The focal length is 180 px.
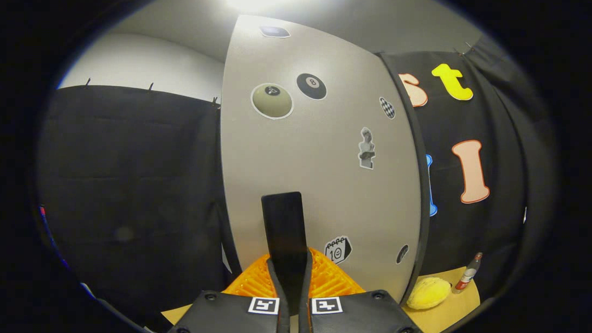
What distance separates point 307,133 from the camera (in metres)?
0.20

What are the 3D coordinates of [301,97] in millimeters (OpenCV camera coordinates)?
(7, -98, 204)

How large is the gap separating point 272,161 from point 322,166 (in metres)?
0.06

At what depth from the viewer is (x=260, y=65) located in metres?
0.18

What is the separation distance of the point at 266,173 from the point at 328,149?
0.09 m

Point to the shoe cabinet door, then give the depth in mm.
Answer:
[320, 155], 202 mm

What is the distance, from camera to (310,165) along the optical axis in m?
0.19

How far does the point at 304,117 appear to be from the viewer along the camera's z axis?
20.0 centimetres

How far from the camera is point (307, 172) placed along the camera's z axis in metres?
0.19

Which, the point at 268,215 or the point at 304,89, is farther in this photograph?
the point at 304,89

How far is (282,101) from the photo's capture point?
189 mm

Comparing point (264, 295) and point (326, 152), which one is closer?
point (264, 295)

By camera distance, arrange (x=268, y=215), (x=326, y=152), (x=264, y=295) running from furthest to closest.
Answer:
(x=326, y=152) > (x=268, y=215) > (x=264, y=295)

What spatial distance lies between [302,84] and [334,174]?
0.14 m

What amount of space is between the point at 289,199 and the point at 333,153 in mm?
99

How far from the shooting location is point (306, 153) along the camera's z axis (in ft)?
0.63

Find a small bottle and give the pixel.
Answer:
(467, 274)

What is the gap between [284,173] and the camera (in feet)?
0.57

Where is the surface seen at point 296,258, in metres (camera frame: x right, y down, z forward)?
(0.000, 0.090, 0.132)

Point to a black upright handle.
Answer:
(283,218)
